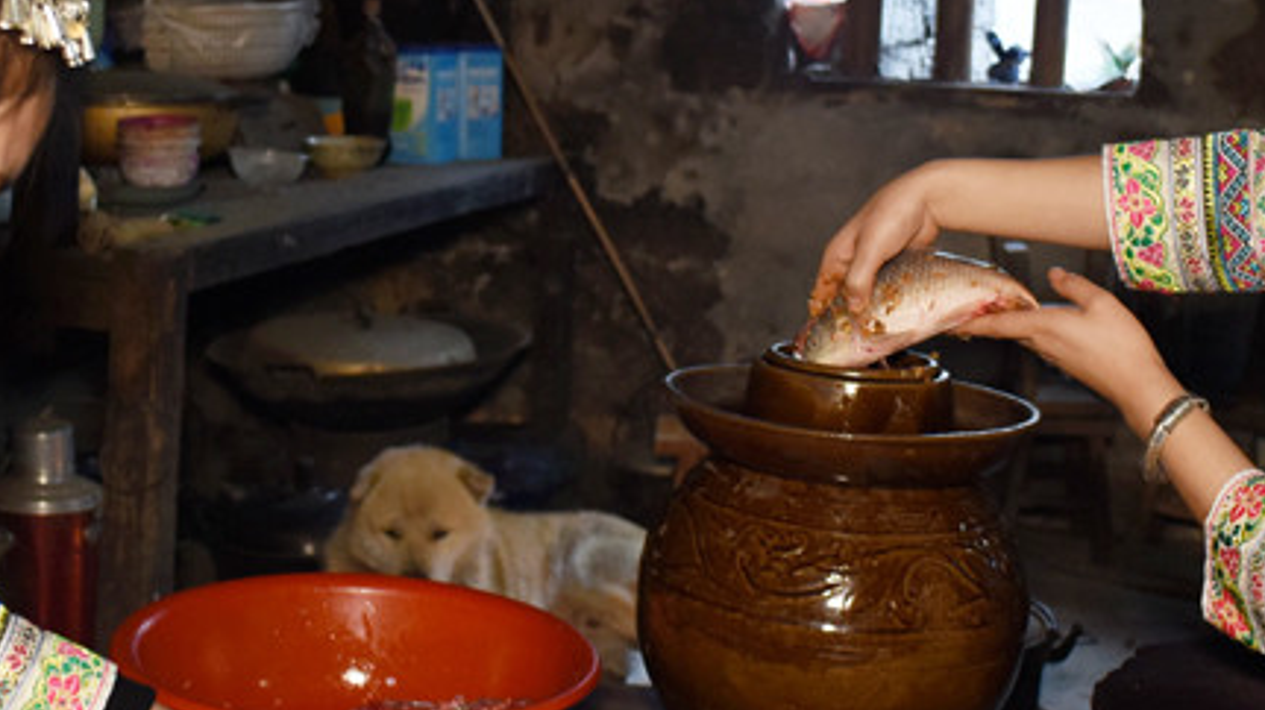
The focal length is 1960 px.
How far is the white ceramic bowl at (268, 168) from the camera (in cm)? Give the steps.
Endpoints: (228, 157), (308, 161)
Real size ≈ 18.1 cm
Size in the image = sqrt((308 - 228)^2 + (161 - 157)^2) = 80 px
Depth = focal length * real size / size in the image = 1960 * 18.1 / 80 = 443.4 cm
